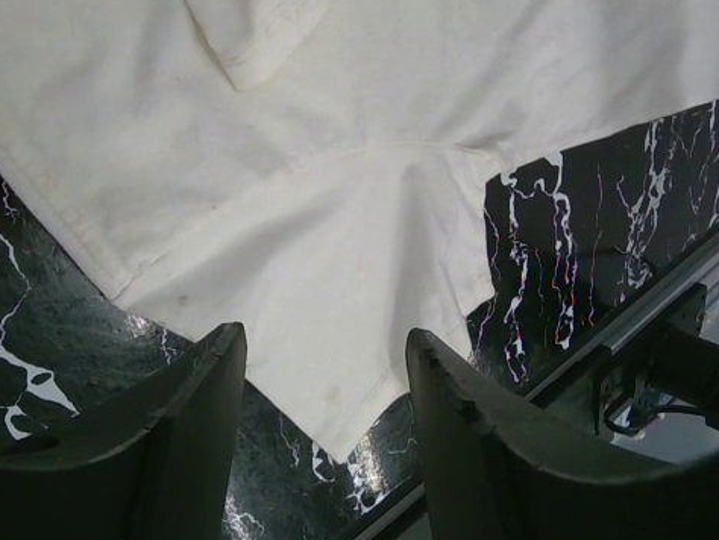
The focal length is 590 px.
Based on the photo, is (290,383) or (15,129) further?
(290,383)

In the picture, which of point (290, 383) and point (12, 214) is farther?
point (290, 383)

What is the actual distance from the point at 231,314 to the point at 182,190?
63 mm

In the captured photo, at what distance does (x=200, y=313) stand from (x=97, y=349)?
45 mm

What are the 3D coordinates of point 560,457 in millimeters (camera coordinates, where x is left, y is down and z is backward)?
(-24, 22, -71)

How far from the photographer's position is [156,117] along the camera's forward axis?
0.722ft

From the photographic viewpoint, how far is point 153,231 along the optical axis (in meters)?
0.23

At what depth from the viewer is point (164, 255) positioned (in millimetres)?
238

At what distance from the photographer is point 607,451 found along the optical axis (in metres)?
0.07

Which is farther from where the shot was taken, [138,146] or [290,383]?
[290,383]

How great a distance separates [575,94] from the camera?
39.4cm

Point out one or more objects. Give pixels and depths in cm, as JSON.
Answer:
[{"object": "cream cloth", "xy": [301, 197], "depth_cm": 27.4}]

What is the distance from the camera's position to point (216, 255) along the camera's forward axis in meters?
0.25

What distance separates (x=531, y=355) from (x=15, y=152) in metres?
0.38

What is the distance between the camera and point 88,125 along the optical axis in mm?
207

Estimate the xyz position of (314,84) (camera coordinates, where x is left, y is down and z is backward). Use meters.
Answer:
(0.020, -0.083, -0.261)

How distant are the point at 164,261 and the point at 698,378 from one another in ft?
1.66

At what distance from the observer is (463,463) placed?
0.09 m
